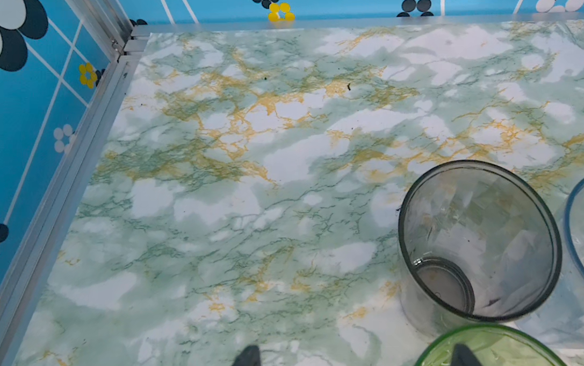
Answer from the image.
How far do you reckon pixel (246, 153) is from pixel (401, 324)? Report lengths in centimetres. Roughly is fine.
23 centimetres
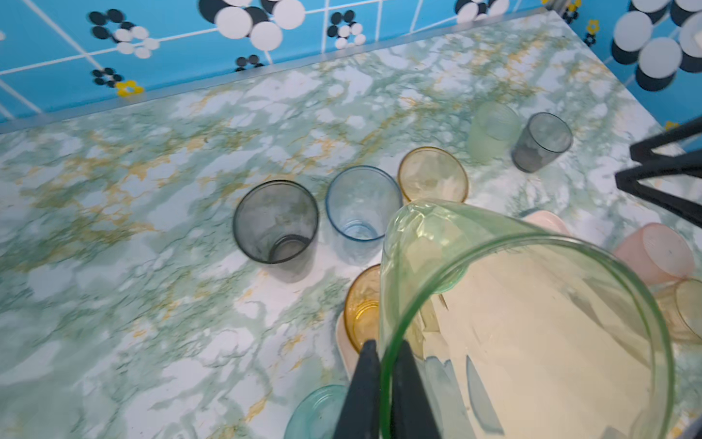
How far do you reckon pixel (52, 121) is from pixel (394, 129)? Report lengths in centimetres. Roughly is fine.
54 centimetres
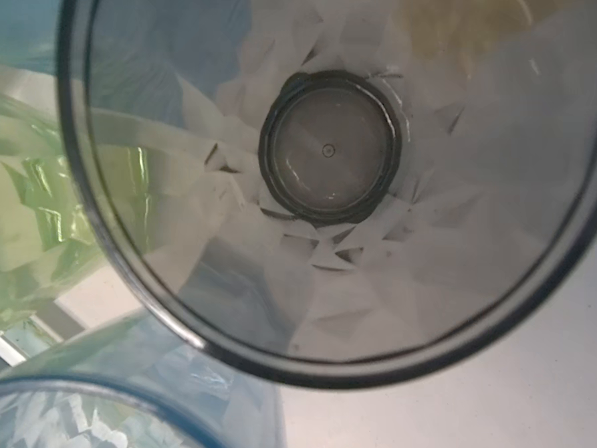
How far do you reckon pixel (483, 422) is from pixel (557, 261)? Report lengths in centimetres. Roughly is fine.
17 centimetres
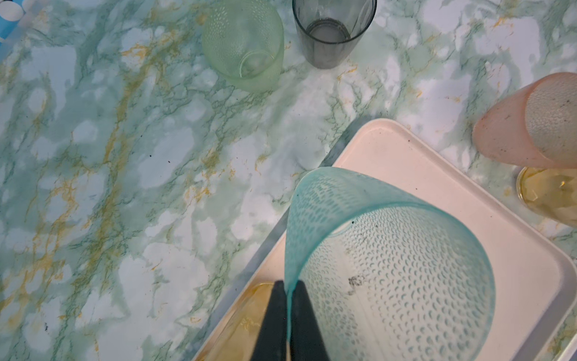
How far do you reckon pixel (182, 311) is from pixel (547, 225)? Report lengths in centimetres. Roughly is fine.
42 centimetres
